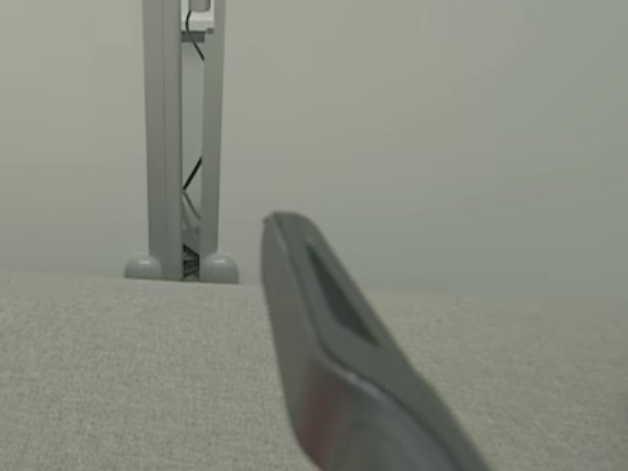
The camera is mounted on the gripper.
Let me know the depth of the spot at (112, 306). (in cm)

approx. 44.7 cm

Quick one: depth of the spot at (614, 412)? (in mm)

approx. 405 mm

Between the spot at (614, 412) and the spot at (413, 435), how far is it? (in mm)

approx. 353 mm

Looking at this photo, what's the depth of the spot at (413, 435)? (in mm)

approx. 80 mm

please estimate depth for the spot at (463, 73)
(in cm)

approx. 73.2 cm

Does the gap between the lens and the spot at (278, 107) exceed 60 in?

no

